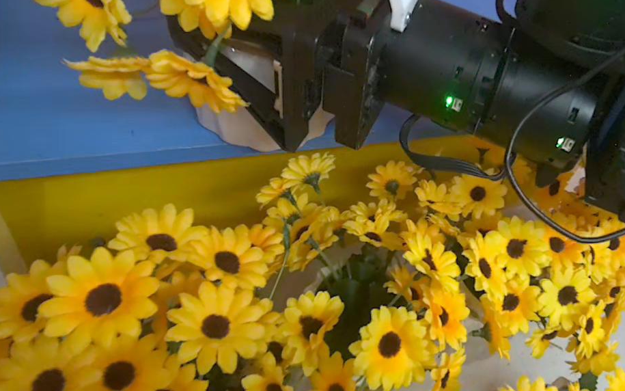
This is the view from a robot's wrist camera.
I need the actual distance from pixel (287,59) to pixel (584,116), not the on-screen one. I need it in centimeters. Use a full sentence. Between pixel (287,59) and pixel (584,116), the distance is 13.9 centimeters.
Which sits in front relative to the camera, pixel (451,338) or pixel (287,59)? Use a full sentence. Weighing pixel (451,338) against pixel (287,59) for camera distance, the nearer is pixel (287,59).
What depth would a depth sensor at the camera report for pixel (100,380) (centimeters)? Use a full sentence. The camera sees pixel (100,380) at a depth of 21.8 centimeters.
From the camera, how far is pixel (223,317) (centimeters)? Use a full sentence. The estimated depth of pixel (223,317) from the camera is 21.6 centimeters.
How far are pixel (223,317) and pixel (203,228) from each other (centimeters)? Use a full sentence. Going straight from pixel (223,317) to pixel (203,228) covers 4.0 centimeters.
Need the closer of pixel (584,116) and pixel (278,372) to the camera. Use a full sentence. Between pixel (584,116) and pixel (278,372), the one more in the foreground is pixel (584,116).
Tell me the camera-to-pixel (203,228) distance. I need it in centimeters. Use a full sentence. Pixel (203,228) is at a depth of 23.2 centimeters.
